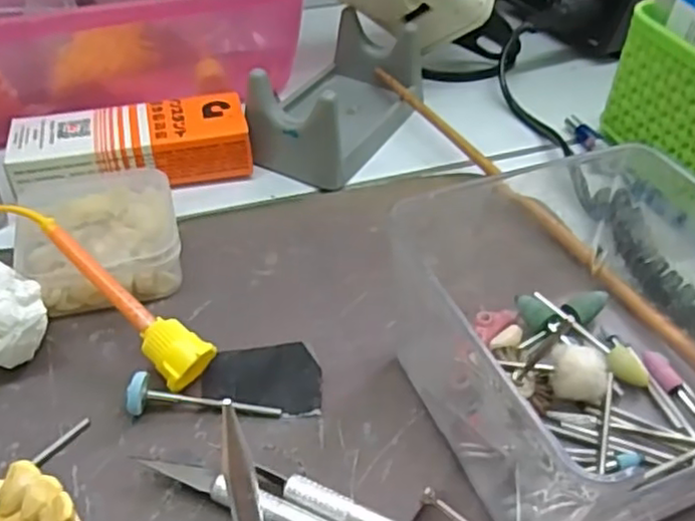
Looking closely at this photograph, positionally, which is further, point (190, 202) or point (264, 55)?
point (264, 55)

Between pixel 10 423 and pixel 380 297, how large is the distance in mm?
128

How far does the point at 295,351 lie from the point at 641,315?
0.404 ft

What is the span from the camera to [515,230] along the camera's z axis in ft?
0.887

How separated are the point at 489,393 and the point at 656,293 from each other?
8.4 cm

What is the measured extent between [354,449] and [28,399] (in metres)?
0.104

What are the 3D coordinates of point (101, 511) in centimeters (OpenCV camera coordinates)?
(-6.8, 7.0, 18.7)

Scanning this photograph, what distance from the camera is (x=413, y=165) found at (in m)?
0.314

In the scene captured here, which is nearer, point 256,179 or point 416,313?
point 416,313

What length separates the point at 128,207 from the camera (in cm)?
25.7

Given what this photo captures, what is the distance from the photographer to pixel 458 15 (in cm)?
33.7

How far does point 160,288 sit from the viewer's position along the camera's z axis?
0.245 m

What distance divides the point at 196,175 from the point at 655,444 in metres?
0.204

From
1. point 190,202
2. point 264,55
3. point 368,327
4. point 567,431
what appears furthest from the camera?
point 264,55

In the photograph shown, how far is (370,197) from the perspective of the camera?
0.974 feet

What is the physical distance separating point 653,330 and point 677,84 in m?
0.115

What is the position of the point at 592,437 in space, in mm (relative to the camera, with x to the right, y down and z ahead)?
(73, 53, 200)

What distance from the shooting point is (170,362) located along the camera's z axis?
0.676 feet

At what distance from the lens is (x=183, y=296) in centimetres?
24.6

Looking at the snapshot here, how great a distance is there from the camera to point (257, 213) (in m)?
0.287

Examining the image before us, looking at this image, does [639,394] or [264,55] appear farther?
[264,55]

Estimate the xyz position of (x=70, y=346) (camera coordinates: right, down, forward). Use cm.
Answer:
(-9.4, 2.9, 22.8)

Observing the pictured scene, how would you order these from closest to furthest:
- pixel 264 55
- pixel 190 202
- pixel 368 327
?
pixel 368 327, pixel 190 202, pixel 264 55
